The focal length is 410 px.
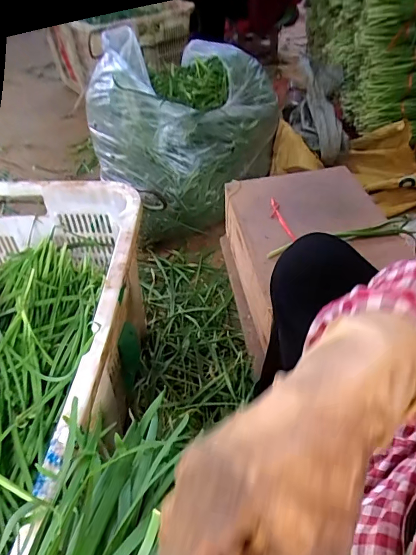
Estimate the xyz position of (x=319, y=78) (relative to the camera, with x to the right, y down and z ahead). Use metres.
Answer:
(0.321, -0.570, 1.187)

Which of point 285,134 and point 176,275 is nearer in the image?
point 176,275

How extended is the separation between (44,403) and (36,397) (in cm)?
1.5

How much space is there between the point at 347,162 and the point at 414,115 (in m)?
0.232

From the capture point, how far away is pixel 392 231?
0.696 meters

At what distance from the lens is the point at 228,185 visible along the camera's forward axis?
0.816 metres

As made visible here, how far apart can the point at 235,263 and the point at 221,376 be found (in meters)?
0.219

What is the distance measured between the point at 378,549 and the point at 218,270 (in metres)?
0.758

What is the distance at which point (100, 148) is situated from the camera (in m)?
1.049

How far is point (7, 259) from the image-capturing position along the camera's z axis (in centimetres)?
68.9

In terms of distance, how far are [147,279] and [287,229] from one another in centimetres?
40.3

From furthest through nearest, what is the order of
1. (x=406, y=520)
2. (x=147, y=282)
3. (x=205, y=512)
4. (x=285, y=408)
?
(x=147, y=282) > (x=406, y=520) > (x=285, y=408) > (x=205, y=512)

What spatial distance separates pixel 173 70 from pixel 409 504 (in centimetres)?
91.8

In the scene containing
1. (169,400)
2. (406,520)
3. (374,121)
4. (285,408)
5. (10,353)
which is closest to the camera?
(285,408)

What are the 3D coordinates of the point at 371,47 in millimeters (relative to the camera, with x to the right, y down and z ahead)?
(455, -642, 1155)

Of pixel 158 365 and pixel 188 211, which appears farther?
pixel 188 211

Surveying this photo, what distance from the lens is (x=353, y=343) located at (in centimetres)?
21.1

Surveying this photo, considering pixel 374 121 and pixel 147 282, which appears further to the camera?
pixel 374 121

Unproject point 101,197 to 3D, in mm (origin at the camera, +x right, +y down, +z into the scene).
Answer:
(-179, -134, 692)

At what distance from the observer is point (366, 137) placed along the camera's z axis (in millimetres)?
1226

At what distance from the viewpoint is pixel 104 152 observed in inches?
40.81

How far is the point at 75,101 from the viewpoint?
1.521 meters

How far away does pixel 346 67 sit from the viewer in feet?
4.095
